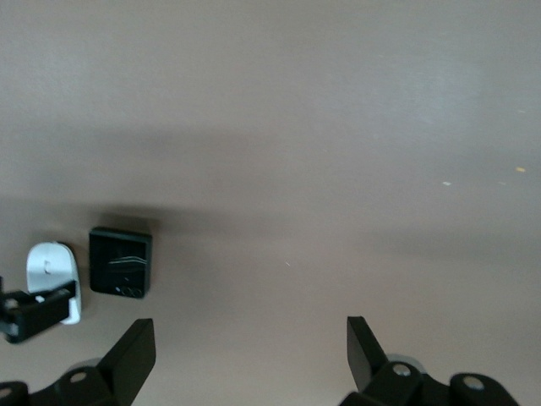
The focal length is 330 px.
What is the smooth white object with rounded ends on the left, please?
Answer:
A computer mouse
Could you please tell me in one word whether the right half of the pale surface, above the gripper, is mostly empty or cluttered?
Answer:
Empty
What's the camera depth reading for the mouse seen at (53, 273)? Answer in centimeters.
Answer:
Around 39.4 centimetres
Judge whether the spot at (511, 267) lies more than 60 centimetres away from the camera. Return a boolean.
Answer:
False
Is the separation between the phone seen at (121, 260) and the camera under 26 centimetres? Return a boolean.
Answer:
False
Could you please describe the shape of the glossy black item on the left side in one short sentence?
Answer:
It is roughly square with slightly rounded corners.
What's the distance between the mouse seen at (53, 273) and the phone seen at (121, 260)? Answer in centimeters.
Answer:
Around 8.5 centimetres
